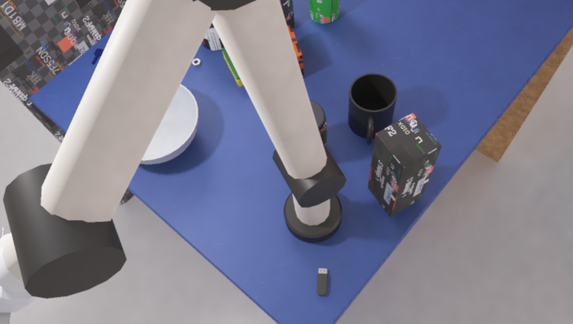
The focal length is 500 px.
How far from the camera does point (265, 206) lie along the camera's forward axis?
36.21 inches

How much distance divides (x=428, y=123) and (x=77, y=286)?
2.420 feet

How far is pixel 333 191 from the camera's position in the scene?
735 millimetres

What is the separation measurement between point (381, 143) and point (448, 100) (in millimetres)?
317

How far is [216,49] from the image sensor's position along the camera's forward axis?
1.091 metres

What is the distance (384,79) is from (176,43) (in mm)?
634

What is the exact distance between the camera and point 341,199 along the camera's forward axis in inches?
36.00

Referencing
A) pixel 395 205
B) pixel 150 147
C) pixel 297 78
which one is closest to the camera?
pixel 297 78

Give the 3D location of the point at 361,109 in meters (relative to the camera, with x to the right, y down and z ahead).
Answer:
(0.133, -0.093, 0.889)

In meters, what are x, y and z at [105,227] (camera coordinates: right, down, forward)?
(-0.144, 0.052, 0.396)

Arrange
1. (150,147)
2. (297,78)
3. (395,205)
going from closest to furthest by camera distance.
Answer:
(297,78) < (395,205) < (150,147)

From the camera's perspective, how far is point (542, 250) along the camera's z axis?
1.629 m

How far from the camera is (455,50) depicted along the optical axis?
3.441 ft

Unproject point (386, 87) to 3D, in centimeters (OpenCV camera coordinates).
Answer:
(18.6, -13.8, 93.8)

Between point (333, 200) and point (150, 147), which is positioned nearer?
point (333, 200)

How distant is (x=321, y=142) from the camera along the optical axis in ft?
2.142

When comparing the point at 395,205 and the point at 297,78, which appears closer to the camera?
the point at 297,78

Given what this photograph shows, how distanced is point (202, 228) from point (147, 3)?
61.9 cm

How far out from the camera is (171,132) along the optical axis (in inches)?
39.64

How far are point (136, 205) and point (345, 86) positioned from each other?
108.4cm

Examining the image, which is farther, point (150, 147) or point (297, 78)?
point (150, 147)

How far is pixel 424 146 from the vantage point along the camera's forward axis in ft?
2.406

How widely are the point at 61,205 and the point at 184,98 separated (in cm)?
63.7
